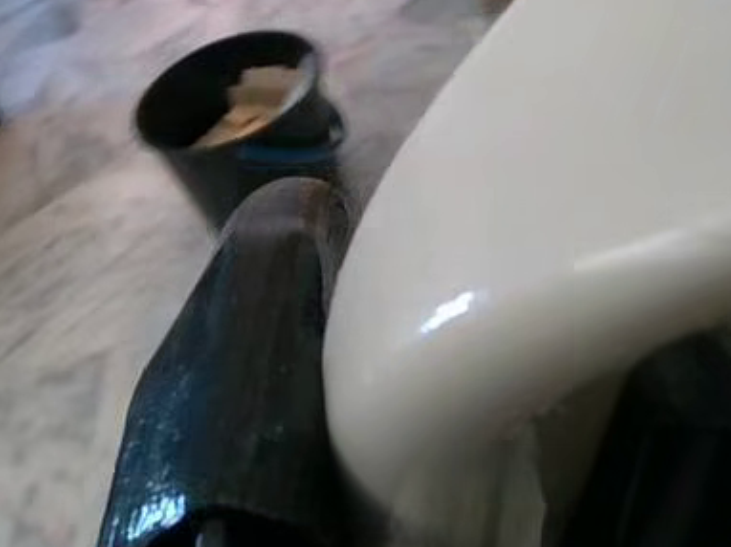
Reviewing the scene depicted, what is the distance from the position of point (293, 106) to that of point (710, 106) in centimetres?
93.8

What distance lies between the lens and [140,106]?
3.534 ft

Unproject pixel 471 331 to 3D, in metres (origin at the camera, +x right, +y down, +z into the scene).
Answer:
(0.009, 0.005, 0.069)

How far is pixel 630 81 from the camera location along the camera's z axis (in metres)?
0.068

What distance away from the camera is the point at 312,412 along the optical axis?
6.9 cm

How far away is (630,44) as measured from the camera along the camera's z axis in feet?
0.230

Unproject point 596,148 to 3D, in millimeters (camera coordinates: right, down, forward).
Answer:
(20, -11, 68)

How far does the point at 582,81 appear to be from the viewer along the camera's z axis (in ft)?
0.234

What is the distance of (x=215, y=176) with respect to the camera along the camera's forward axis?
0.996 meters

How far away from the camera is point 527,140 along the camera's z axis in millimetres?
73

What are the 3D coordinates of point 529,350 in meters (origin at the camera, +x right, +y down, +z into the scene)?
(0.014, 0.007, 0.068)

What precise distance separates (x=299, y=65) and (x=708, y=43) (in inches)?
42.75

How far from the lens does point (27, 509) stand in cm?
100.6

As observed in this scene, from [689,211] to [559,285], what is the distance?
0.038ft

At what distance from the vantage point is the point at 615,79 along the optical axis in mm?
70

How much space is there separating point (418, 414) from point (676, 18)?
0.042 m
